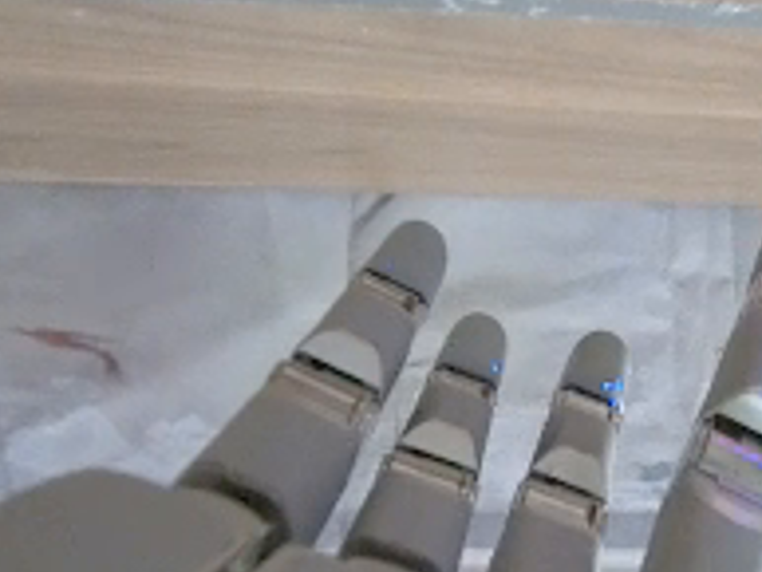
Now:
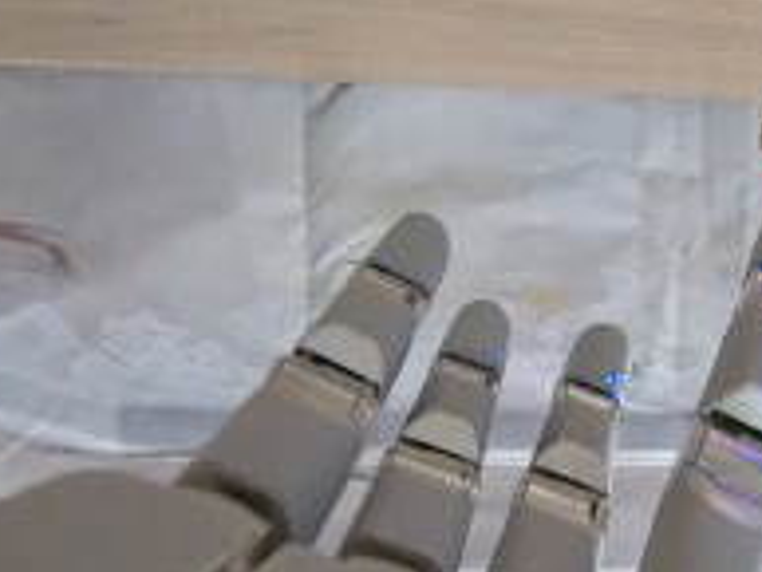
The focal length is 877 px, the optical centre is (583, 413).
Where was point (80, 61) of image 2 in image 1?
[139, 178]
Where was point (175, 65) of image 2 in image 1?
[229, 181]
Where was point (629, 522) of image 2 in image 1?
out of view
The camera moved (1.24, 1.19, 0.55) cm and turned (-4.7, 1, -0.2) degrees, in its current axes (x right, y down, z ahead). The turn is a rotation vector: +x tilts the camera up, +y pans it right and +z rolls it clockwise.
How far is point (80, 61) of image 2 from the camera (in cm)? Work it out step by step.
In image 1: (139, 178)
Lens distortion: small, but non-square pixels can throw off triangulation
Depth by eye ≈ 45.6 cm
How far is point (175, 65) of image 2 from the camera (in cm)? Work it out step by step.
In image 1: (229, 181)
Lens distortion: small, but non-square pixels can throw off triangulation
Depth by eye ≈ 46.3 cm
